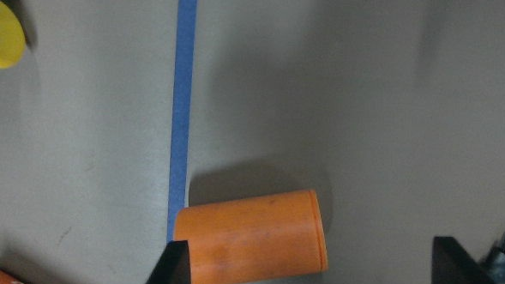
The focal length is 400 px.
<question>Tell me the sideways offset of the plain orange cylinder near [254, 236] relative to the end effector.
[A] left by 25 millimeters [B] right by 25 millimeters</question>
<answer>[A] left by 25 millimeters</answer>
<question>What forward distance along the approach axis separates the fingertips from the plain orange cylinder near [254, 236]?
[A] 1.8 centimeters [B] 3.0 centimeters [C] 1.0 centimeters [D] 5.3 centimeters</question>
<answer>[D] 5.3 centimeters</answer>
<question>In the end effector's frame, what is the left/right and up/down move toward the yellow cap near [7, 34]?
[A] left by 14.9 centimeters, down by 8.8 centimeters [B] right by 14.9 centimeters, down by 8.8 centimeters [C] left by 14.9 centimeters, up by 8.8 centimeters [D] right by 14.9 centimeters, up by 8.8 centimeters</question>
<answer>[C] left by 14.9 centimeters, up by 8.8 centimeters</answer>
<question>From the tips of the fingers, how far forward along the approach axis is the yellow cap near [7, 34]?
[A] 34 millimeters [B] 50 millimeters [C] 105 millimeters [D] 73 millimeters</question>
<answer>[B] 50 millimeters</answer>
